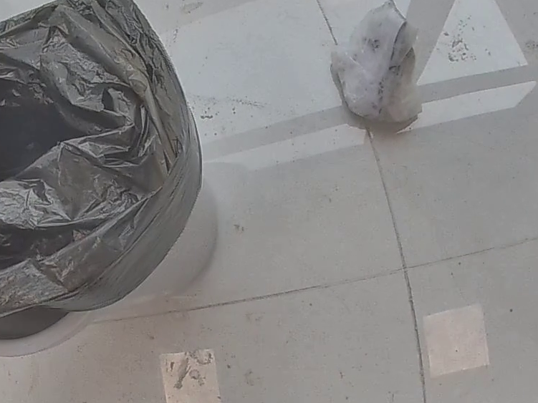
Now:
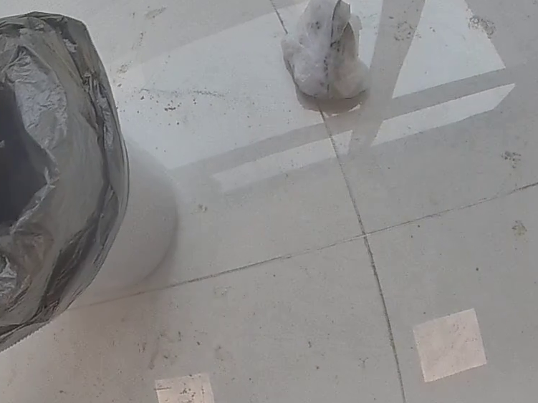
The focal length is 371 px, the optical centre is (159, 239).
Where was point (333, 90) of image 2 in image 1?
[385, 113]
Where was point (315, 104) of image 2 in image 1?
[363, 123]
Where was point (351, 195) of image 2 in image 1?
[394, 225]
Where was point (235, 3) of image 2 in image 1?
[279, 3]
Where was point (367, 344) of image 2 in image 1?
[397, 377]
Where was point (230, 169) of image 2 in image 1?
[269, 188]
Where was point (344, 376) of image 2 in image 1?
out of view
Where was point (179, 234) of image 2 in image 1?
[213, 253]
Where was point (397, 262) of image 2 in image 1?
[435, 298]
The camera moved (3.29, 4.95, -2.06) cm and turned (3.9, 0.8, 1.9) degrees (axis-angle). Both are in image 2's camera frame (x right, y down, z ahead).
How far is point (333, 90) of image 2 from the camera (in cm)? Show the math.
In image 1: (385, 113)
Lens distortion: too large to triangulate
Estimated depth ≈ 37.2 cm
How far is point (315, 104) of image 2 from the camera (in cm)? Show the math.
In image 1: (363, 123)
Lens distortion: too large to triangulate
Estimated depth ≈ 40.1 cm
